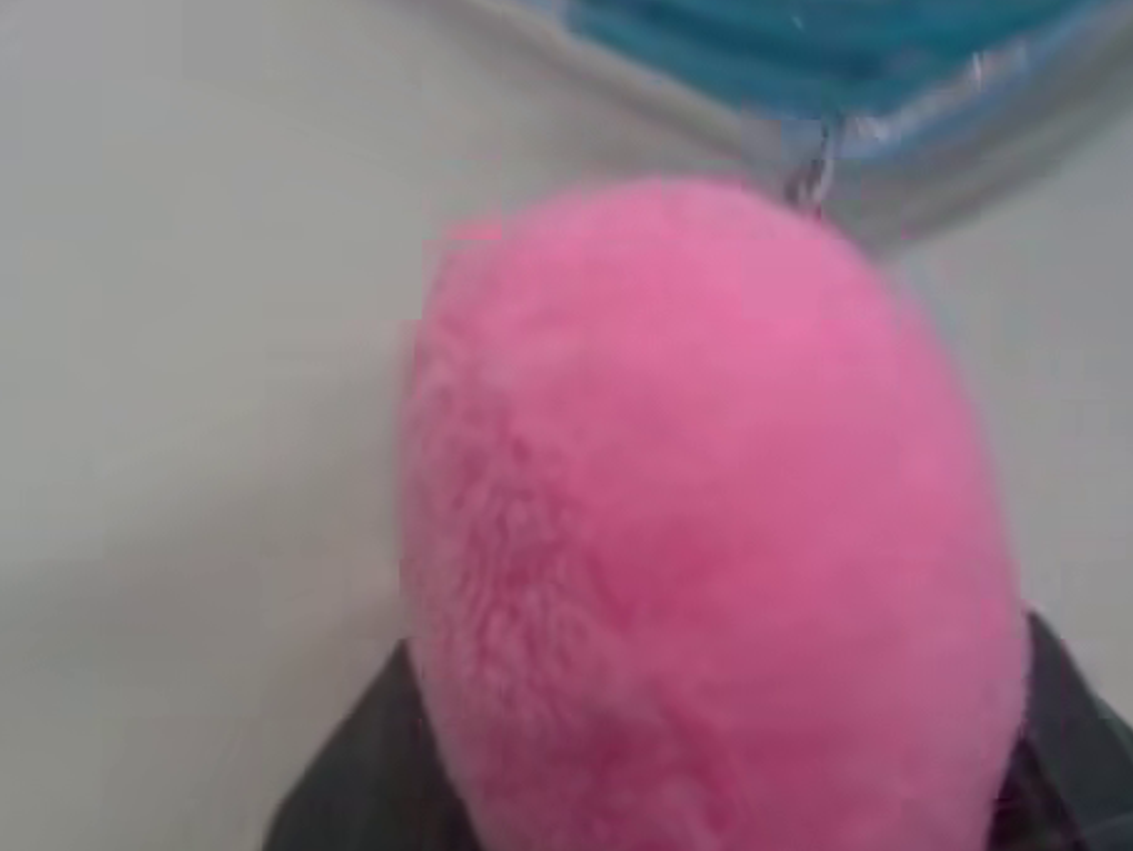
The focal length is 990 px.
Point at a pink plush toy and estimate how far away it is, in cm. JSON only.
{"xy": [717, 620], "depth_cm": 5.6}
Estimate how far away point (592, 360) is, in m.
0.062
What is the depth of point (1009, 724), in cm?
6.2
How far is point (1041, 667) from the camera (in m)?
0.069
